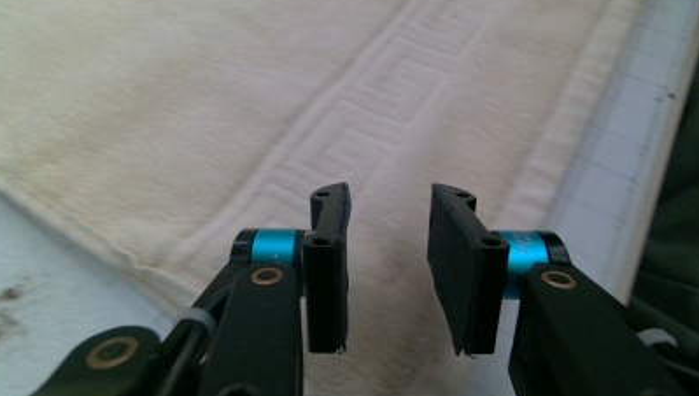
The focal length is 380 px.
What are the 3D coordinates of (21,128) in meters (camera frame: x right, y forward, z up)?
(-0.144, 0.167, 0.030)

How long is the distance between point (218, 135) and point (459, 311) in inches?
4.93

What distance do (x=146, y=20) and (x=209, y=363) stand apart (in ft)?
0.700

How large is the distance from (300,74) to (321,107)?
0.024 m

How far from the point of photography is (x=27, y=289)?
0.427 feet

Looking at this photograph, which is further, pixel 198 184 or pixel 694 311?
pixel 694 311

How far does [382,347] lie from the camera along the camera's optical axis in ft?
0.389

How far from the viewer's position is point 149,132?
164mm

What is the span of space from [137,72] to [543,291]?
196mm

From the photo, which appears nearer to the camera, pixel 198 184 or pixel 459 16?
pixel 198 184

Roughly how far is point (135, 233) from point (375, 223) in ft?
0.291

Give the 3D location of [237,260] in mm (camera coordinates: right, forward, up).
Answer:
(-24, 81, -13)

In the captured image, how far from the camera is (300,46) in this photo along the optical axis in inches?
7.51

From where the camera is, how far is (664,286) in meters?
0.204

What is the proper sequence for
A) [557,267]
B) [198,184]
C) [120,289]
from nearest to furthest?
[557,267] < [120,289] < [198,184]

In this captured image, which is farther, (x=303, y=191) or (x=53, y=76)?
(x=53, y=76)

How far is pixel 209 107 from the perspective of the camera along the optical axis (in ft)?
0.561

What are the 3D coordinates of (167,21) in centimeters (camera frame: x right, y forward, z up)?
(-9.8, 20.3, 9.4)

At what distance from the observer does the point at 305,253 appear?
0.245ft

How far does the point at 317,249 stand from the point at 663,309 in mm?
219

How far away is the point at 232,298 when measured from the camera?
0.064 meters

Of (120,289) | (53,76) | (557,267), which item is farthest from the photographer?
(53,76)

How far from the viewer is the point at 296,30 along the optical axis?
197 millimetres
